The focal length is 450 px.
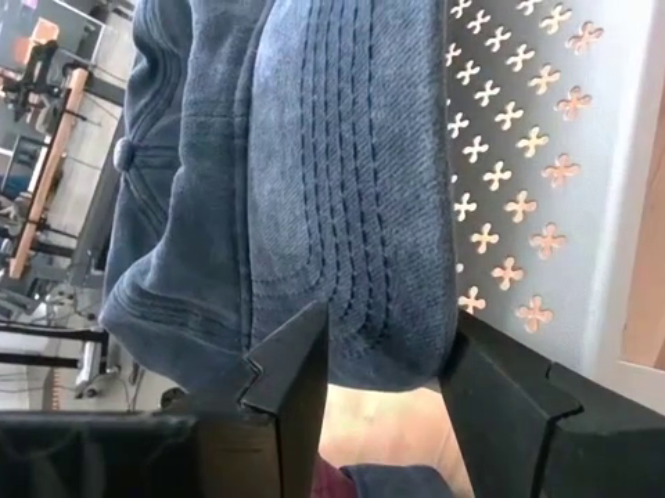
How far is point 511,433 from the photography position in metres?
0.067

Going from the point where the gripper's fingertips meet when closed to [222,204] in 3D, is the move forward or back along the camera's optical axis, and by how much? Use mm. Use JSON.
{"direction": "forward", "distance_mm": 32}

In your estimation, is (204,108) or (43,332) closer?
(204,108)

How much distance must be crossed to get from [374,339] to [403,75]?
2.13 inches

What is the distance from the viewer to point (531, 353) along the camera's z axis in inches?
3.04

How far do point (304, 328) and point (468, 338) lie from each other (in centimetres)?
3.2

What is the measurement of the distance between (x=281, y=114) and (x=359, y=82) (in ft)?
0.087

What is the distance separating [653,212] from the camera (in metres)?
0.203

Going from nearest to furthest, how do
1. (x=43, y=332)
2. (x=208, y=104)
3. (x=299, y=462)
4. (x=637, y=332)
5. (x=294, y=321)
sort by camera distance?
(x=299, y=462)
(x=294, y=321)
(x=208, y=104)
(x=637, y=332)
(x=43, y=332)

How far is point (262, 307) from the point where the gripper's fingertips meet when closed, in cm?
3.8

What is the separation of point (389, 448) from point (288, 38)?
281 millimetres

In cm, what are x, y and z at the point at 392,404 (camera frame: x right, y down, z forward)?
(4.3, 11.2, 31.9)

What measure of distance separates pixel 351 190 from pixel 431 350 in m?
0.037

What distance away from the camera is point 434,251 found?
3.31 inches

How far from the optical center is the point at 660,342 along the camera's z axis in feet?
0.621

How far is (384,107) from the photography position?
88 millimetres

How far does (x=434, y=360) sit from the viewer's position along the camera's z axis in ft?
0.297

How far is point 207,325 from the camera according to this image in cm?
15.0

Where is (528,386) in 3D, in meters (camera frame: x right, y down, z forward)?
(0.029, 0.020, 0.065)

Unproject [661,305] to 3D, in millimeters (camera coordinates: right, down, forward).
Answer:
(145, 25, 192)

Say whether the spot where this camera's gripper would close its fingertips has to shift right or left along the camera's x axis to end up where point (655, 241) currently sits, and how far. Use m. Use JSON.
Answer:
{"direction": "right", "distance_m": 0.135}

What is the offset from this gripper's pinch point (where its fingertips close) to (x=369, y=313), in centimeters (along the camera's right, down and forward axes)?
(-0.5, -0.6, -1.3)

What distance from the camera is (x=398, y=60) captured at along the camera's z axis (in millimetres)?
85

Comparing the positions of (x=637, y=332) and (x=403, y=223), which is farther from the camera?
(x=637, y=332)

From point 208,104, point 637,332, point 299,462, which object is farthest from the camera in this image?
point 637,332

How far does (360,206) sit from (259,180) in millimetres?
40
